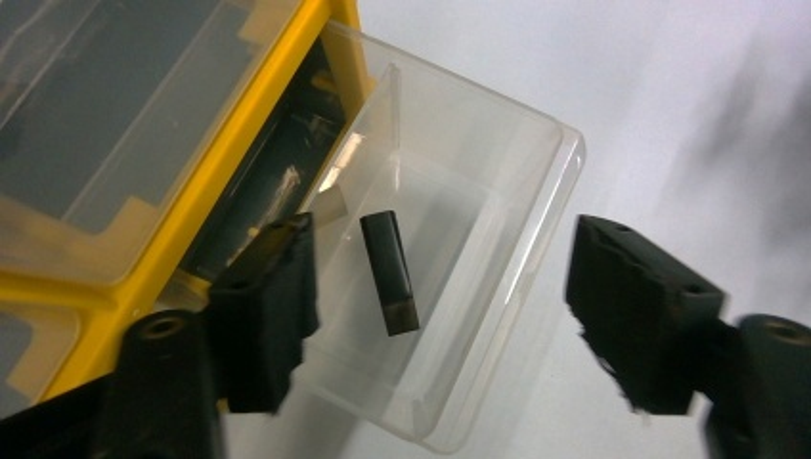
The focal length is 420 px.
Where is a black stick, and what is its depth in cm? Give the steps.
Position in the image: (389, 272)
Edges: (377, 214), (404, 332)
Size in pixels = √((404 − 377)² + (332 − 214)²) = 121 px
Real size ≈ 5.9 cm
Distance from the camera = focal length × real size ÷ size in pixels = 420 × 5.9 ÷ 121 = 20.5 cm
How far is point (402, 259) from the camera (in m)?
0.204
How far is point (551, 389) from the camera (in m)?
0.220
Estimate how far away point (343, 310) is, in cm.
23.1
